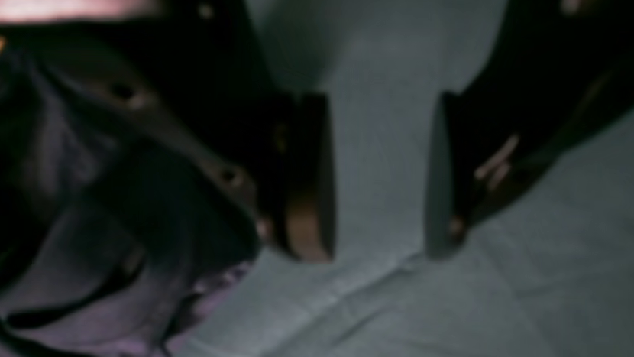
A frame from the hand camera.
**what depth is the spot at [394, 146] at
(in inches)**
7.0 inches.

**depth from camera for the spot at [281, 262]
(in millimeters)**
214 millimeters.

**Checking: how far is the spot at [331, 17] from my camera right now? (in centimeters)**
18.3 centimeters.

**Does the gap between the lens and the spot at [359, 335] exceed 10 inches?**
No.

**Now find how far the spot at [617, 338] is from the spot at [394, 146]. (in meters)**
0.119 meters.

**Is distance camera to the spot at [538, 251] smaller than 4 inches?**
No.

